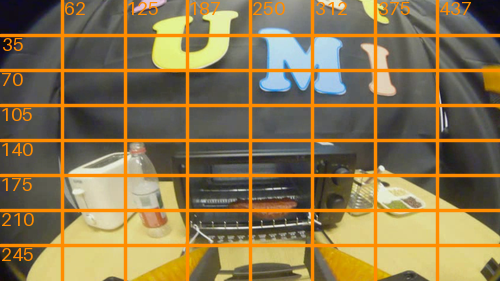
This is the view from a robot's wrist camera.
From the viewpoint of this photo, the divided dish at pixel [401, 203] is 39.9 centimeters away.
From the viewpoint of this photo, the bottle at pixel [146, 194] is 32.4 centimeters away.
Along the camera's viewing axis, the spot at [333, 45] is 68.2 centimeters out.
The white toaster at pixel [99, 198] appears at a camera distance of 30.8 centimeters.
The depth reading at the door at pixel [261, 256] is 29.6 centimeters.
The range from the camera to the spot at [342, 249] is 28.4 centimeters.
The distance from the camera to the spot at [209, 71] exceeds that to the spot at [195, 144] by 20.9 centimeters.
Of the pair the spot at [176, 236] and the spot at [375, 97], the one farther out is the spot at [375, 97].
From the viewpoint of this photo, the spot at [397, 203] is 40.0 centimeters away.
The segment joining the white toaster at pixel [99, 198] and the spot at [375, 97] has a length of 108.9 centimeters.
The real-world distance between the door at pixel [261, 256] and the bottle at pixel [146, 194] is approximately 26.7 centimeters.
